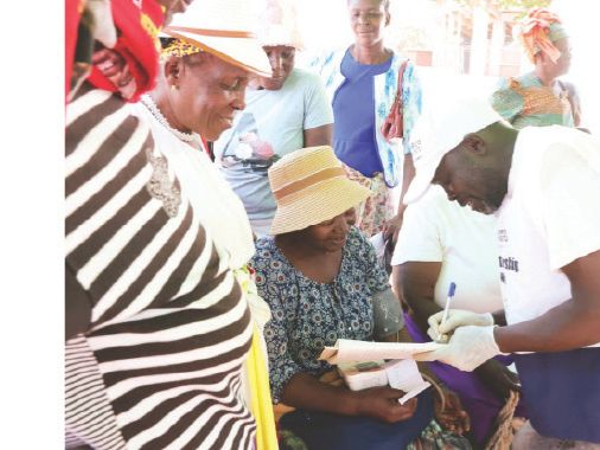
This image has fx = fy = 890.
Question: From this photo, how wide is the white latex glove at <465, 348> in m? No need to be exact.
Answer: 0.1

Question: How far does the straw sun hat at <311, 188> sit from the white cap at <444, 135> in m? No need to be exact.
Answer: 0.5

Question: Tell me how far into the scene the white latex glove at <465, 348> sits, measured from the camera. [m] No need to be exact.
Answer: 2.0

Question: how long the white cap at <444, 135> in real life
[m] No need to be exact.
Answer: 0.3

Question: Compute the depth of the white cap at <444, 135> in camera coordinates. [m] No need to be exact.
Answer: 1.8

